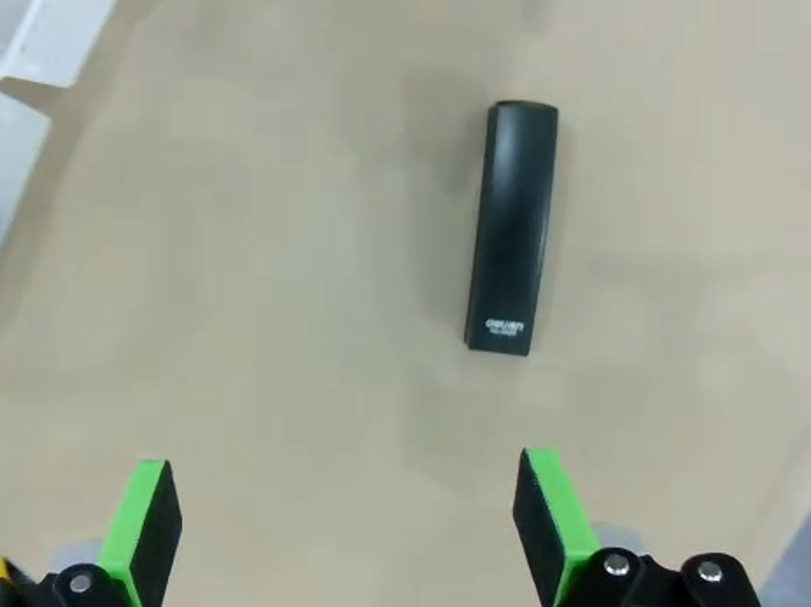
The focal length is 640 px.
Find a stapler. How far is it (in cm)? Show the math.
Position in the image: (512, 224)
Edges: (498, 352), (525, 101)
Apparent span = sqrt((525 - 498)^2 + (352 - 101)^2) = 252 px
Actual span: about 11.0 cm
Distance from the camera = focal length * actual span / apparent span = 640 * 11.0 / 252 = 27.9 cm
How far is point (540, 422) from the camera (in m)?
0.31
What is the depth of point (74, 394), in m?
0.36
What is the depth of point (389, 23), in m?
0.31
